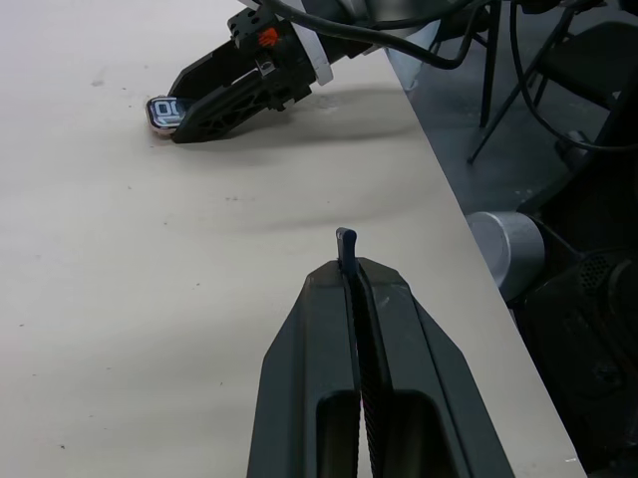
the point at x=571, y=245 camera distance (metres):
0.421
distance camera to the strap seen at x=346, y=250 (metres):
0.088
distance camera to the point at x=413, y=313 (metres):
0.072
the point at x=472, y=293 z distance from camera (metres):
0.229
the point at x=339, y=264 distance from viewpoint (metres):
0.089
